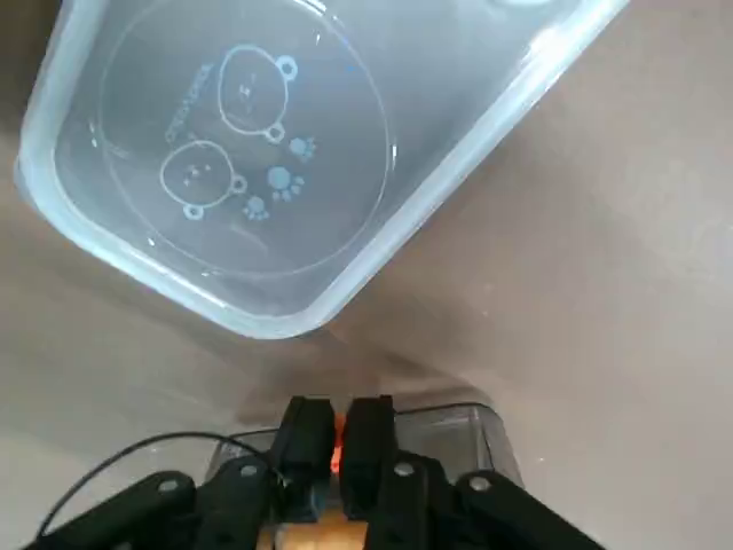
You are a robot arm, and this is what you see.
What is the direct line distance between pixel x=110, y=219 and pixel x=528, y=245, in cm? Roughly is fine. About 14cm.
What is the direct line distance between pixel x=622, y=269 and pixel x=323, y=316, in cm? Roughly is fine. About 11cm.
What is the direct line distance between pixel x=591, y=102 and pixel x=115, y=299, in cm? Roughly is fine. About 18cm.
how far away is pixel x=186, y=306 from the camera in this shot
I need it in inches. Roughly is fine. Approximately 7in.
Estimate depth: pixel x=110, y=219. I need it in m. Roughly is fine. It's roughly 0.15m from the lens.
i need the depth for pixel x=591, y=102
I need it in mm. Estimated at 131mm.
